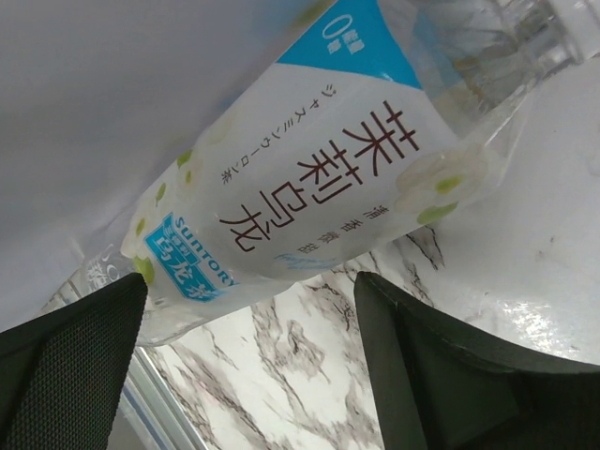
Input: In three-dimensional space, how far apart are the point at (575, 85) and the point at (562, 334)? Use cm.
Output: 8 cm
Input: Distance from camera: which is greater, the point at (575, 85) or the point at (477, 210)?
Output: The point at (477, 210)
Input: In this picture, how far from the camera is the point at (562, 334)? Use cm.
Output: 14 cm
Input: For the point at (444, 157) and the point at (203, 422), which is farther from the camera?
Output: The point at (203, 422)
Input: camera to the point at (444, 334) distance pls
Use cm.
Output: 9 cm
Input: Estimate, in the real 3D scene, the distance from the point at (477, 210) to the point at (96, 337). Use cm.
Output: 12 cm
